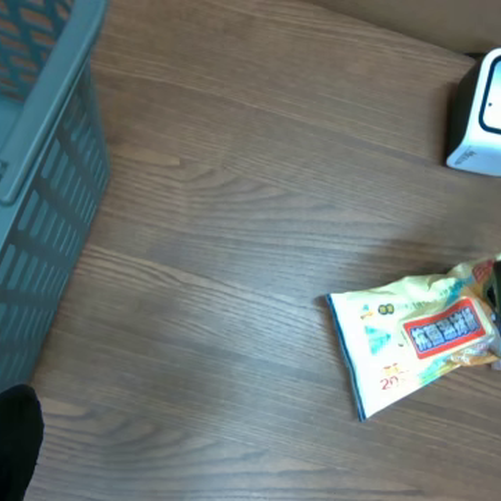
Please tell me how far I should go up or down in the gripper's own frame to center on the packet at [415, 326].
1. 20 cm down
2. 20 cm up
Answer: 1. 20 cm down
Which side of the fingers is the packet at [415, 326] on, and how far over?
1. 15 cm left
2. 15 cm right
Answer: 2. 15 cm right
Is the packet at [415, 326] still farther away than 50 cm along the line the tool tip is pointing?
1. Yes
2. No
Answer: 2. No
